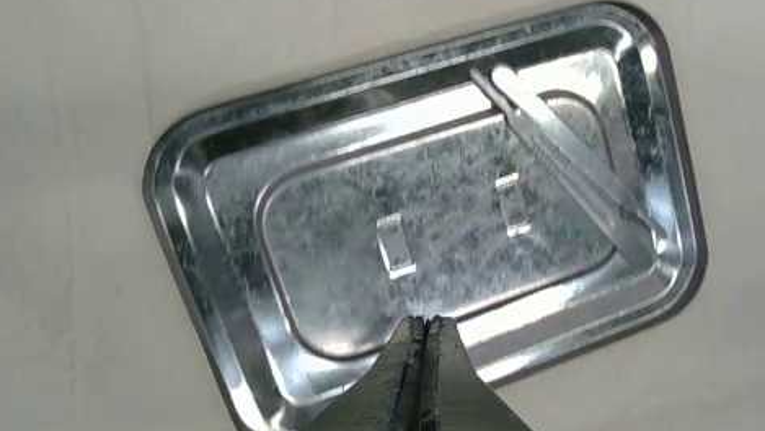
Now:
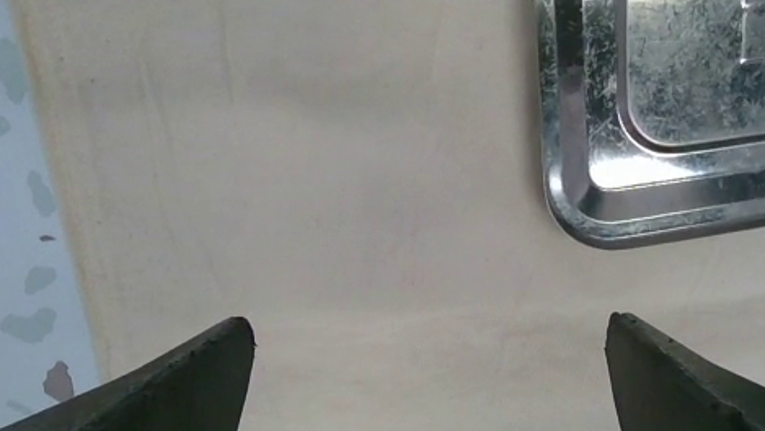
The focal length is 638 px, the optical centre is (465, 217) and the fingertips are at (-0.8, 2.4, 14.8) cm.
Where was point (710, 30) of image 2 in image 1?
[353, 254]
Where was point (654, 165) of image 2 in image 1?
[340, 374]
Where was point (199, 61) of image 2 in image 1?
out of view
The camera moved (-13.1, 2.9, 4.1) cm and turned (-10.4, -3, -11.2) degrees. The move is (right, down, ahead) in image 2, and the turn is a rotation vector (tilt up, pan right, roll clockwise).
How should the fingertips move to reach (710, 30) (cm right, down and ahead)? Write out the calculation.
Match in image 1: (353, 254)
Lens distortion: small
With the camera's turn undone = (353, 254) rotated by (10.4, 3, 11.2) degrees = (392, 119)
Shift in x = 392 - 710 = -318 px
Pixels from centre = 392 - 465 = -73 px
Depth = (focal length · move right - pixels from centre · move ahead) / shift = (638 · (-13.1) - (-73) · 4.1) / (-318) = (-8357.8 - (-299.3)) / (-318) = -8058.5 / (-318) = 25.3 cm
Right of the camera = (x - centre x) · depth / focal length = (710 - 465) · 25.3 / 638 = 9.7 cm
Down from the camera = (y - centre y) · depth / focal length = (30 - 217) · 25.3 / 638 = -7.4 cm
Offset = (right, down, depth) - fingertips = (9.7, -7.4, 25.3) - (-0.8, 2.4, 14.8) = (10.5, -9.8, 10.5) cm
Between the fingers? no
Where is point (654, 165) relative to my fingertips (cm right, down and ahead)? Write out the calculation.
Match in image 1: (340, 374)
Lens distortion: small
With the camera's turn undone = (340, 374) rotated by (10.4, 3, 11.2) degrees = (361, 232)
Shift in x = 361 - 654 = -293 px
Pixels from centre = 361 - 465 = -104 px
Depth = (focal length · move right - pixels from centre · move ahead) / shift = (638 · (-13.1) - (-104) · 4.1) / (-293) = (-8357.8 - (-426.4)) / (-293) = -7931.4 / (-293) = 27.1 cm
Right of the camera = (x - centre x) · depth / focal length = (654 - 465) · 27.1 / 638 = 8.0 cm
Down from the camera = (y - centre y) · depth / focal length = (165 - 217) · 27.1 / 638 = -2.2 cm
Offset = (right, down, depth) - fingertips = (8.0, -2.2, 27.1) - (-0.8, 2.4, 14.8) = (8.8, -4.6, 12.3) cm
Between the fingers? no
